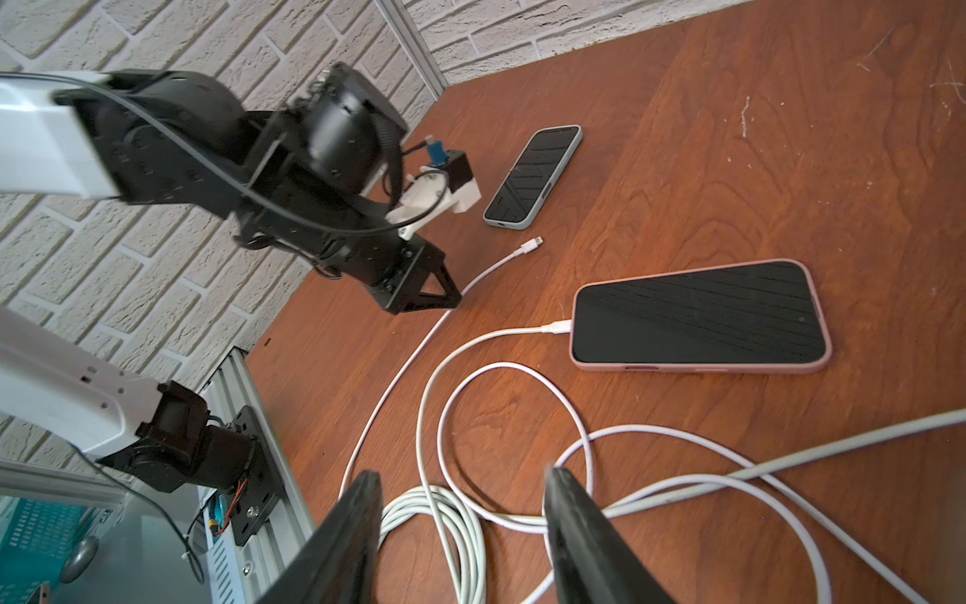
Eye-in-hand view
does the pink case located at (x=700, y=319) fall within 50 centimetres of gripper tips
yes

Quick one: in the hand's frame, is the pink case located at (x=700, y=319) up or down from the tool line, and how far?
down 3.3 centimetres

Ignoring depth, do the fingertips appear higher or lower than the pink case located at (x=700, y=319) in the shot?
lower

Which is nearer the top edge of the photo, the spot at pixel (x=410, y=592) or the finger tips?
the finger tips

